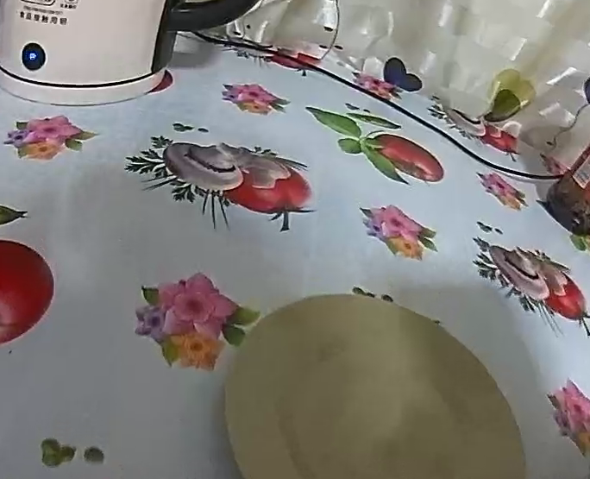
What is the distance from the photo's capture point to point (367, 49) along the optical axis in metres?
0.535

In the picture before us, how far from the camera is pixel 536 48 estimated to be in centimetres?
50.9

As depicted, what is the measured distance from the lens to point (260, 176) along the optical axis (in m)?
0.356

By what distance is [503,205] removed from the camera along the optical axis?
460mm

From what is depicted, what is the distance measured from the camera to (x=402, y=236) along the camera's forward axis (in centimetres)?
35.7

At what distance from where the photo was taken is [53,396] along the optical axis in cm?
19.7

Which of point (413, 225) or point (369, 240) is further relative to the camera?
point (413, 225)

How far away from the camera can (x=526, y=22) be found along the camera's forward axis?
49.1 centimetres

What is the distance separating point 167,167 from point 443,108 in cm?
35.9

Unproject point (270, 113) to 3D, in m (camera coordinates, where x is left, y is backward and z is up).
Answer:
(0.020, -0.432, 0.105)

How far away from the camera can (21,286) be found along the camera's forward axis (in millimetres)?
231

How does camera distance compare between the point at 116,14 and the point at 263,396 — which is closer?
the point at 263,396

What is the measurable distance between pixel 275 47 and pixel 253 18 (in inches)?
1.61

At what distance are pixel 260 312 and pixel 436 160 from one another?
0.907 feet

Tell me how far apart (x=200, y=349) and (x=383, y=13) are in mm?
400

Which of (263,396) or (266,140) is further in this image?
(266,140)

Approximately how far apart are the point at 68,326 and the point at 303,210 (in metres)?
0.169

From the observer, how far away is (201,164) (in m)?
0.346

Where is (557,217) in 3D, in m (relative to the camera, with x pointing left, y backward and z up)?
(-0.259, -0.486, 0.033)

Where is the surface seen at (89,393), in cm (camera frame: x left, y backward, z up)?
(8.7, -20.4, -6.1)

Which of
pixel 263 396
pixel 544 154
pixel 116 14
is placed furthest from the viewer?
pixel 544 154

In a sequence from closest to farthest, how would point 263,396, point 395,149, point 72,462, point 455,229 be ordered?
point 72,462, point 263,396, point 455,229, point 395,149

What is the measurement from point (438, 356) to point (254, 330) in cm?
10.0
